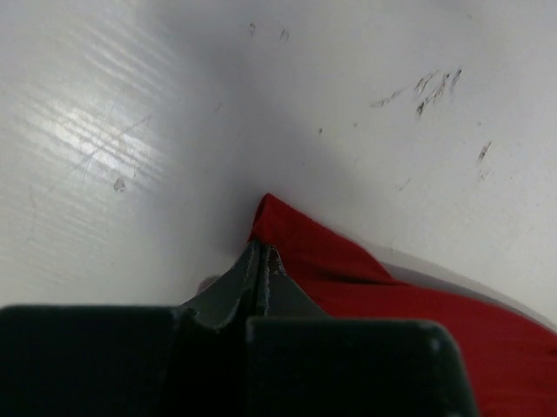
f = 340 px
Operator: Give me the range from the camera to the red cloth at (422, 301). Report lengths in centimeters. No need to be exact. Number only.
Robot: 21
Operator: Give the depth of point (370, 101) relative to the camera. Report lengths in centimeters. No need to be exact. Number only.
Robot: 15
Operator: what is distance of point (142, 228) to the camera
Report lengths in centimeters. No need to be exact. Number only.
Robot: 15
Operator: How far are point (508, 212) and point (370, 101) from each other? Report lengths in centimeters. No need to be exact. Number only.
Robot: 12
